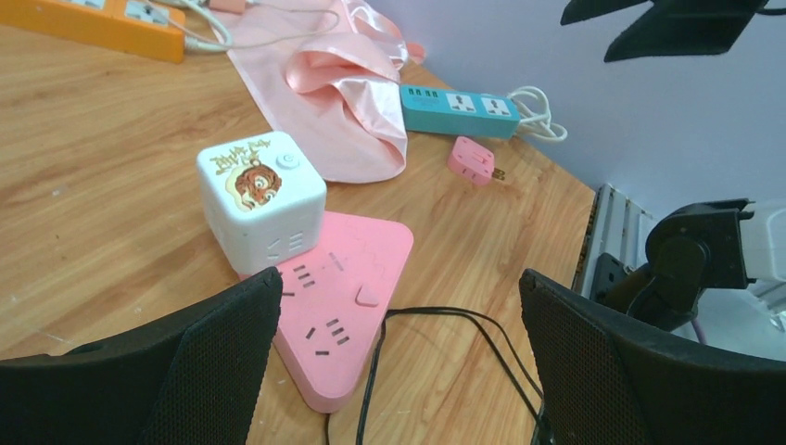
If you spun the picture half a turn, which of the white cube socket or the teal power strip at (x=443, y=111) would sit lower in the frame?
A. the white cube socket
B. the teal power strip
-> B
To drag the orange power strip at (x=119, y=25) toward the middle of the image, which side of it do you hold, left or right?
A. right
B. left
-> A
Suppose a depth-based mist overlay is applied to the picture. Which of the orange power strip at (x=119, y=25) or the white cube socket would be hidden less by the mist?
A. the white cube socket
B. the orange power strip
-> A
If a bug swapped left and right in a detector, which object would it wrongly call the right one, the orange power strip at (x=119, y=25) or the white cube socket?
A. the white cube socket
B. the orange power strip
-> B
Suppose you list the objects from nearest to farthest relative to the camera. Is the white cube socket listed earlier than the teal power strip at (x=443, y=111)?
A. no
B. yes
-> B
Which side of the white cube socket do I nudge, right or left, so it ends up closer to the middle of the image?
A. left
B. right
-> A
